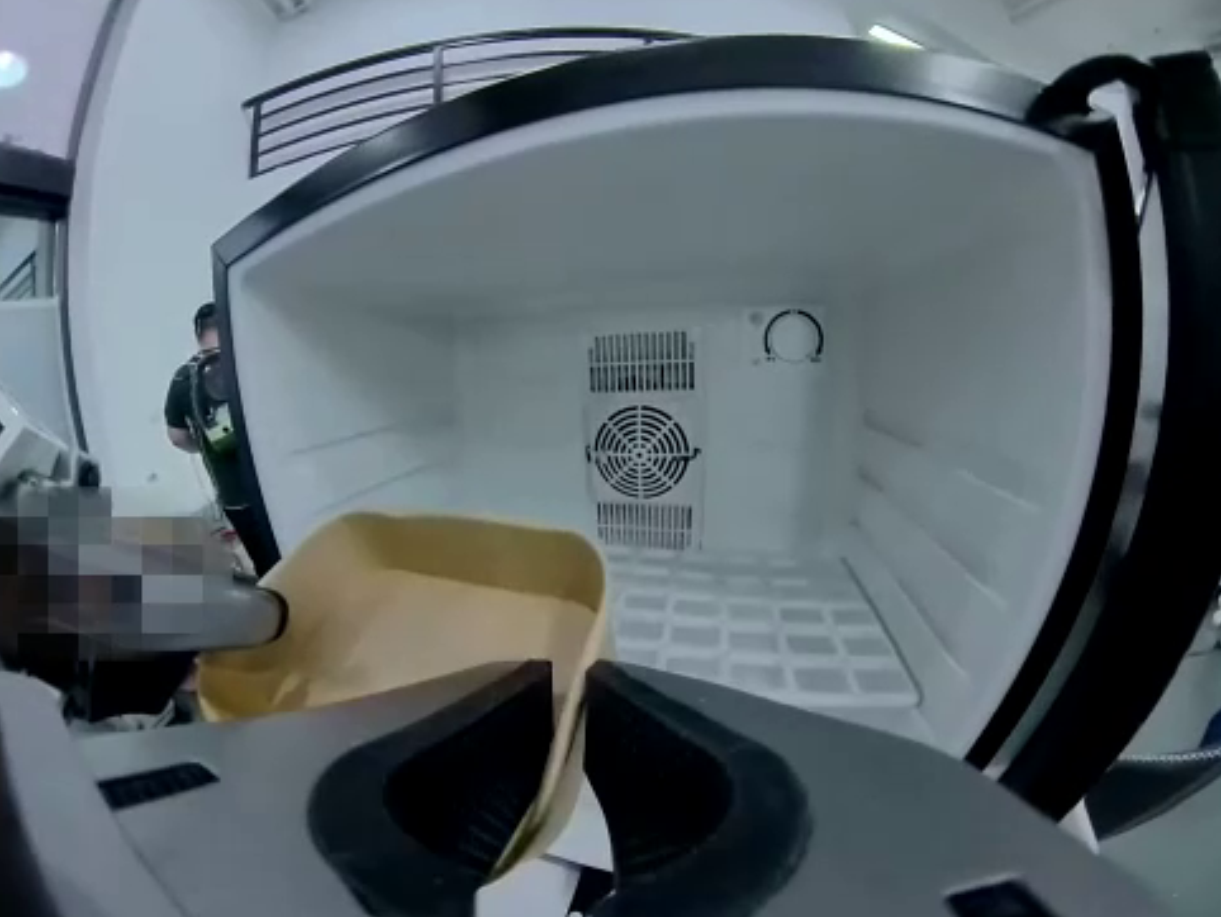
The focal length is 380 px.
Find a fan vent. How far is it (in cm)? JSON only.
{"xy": [624, 360], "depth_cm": 31.0}
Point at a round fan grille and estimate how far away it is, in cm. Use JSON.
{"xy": [642, 447], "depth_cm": 31.5}
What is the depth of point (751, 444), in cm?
29.4
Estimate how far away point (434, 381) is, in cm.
32.7
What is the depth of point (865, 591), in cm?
22.7
